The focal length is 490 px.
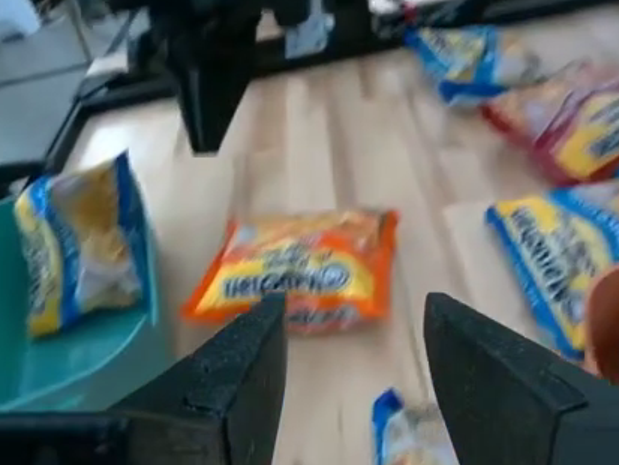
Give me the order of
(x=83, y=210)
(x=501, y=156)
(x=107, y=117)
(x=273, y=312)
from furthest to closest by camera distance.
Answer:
(x=107, y=117) > (x=501, y=156) > (x=83, y=210) > (x=273, y=312)

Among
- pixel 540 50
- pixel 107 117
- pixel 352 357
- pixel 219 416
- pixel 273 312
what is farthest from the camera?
pixel 107 117

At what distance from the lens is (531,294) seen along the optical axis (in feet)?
1.03

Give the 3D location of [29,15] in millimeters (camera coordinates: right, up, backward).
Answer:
(-1995, 1540, -3420)

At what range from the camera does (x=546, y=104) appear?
0.40 m

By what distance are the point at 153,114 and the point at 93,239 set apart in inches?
10.86

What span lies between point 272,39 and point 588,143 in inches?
16.68

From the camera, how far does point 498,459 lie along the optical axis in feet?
0.24

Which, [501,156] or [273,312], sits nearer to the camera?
[273,312]

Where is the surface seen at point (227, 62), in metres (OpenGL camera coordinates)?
(-0.055, 0.113, -0.322)

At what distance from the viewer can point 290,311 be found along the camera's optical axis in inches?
13.01

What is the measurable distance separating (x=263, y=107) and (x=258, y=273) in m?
0.29

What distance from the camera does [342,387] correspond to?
0.32 metres

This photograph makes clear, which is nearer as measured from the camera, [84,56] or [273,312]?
[273,312]

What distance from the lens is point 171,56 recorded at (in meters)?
0.34

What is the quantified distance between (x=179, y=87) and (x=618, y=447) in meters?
0.34

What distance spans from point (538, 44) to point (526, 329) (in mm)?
374

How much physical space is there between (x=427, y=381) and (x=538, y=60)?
358 millimetres

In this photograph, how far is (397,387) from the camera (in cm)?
30.7

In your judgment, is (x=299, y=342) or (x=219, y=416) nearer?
(x=219, y=416)

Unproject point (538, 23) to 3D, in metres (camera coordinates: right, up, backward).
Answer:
(0.272, 0.249, -0.569)

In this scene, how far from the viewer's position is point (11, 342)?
37.9 cm

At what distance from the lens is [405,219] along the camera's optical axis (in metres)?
0.40
